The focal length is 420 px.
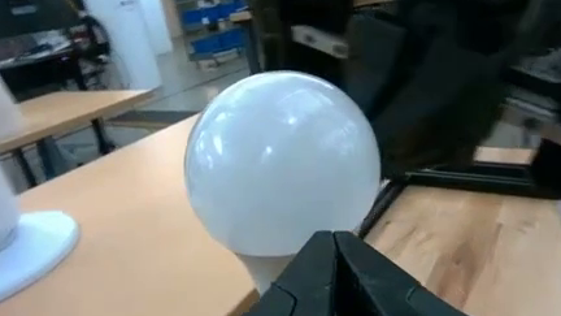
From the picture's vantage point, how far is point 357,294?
7.7 cm

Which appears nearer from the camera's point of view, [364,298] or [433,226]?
[364,298]

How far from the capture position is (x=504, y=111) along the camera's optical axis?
7.06 inches

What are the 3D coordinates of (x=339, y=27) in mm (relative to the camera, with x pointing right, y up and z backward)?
(32, 71, -232)

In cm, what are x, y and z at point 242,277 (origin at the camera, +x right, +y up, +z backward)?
(-4.8, -15.0, -52.6)

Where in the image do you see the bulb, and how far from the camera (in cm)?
(281, 160), 12.1 cm

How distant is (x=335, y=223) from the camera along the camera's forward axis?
125mm

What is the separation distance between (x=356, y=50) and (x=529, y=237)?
0.43 metres

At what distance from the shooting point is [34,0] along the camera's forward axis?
2.26 metres

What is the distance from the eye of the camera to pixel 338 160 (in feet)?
0.41

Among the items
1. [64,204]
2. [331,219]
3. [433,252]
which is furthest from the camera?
[64,204]

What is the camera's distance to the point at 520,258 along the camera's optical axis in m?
0.47

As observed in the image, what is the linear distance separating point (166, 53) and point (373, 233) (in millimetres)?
5217

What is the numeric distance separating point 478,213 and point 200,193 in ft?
1.76

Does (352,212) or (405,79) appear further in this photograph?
(405,79)

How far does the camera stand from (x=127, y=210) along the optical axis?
0.78 metres

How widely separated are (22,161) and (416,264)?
244.9 centimetres

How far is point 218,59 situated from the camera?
215.07 inches
